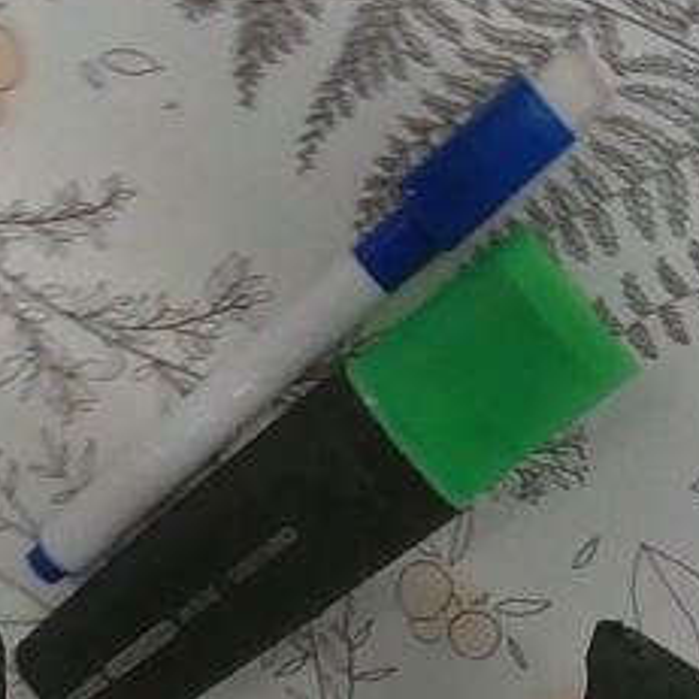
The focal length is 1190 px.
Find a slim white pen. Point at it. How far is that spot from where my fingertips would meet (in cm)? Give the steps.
Where the fingertips would meet: pixel (295, 656), depth ≈ 14.9 cm
Slim white pen: pixel (537, 113), depth ≈ 15.6 cm
Ahead = object depth - fingertip depth = 15.6 - 14.9 = 0.7 cm
Right of the fingertips ≈ 3.2 cm
Down from the fingertips ≈ -7.0 cm
Total distance = sqrt(ahead^2 + right^2 + down^2) = sqrt(0.7^2 + 3.2^2 + (-7.0)^2) = 7.7 cm
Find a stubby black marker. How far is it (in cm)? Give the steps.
Location: (503, 355)
Edge pixels: (264, 434), (372, 573)
Size in pixels = sqrt((372 - 264)^2 + (573 - 434)^2) = 176 px
Actual size ≈ 2.6 cm
Distance = focal length * actual size / size in pixels = 1190 * 2.6 / 176 = 17.6 cm
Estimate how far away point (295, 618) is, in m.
0.180
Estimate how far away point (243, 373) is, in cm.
17.8
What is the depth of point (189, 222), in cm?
18.0
